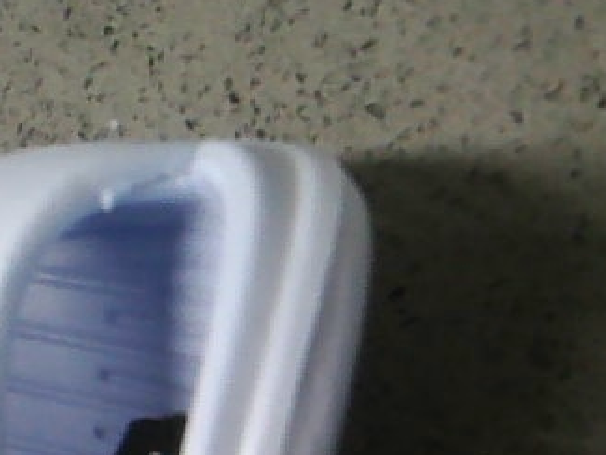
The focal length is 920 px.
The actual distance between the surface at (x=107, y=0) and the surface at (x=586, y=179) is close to 12 cm.
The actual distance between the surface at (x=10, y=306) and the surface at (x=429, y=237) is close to 7 cm.
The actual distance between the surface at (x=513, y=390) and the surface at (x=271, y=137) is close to 6 cm.
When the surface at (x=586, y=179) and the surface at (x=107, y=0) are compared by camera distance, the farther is the surface at (x=107, y=0).
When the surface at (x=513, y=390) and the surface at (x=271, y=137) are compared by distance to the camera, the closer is the surface at (x=513, y=390).
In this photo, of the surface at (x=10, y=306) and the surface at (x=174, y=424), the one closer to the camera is the surface at (x=174, y=424).
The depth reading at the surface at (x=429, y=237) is 15 cm.
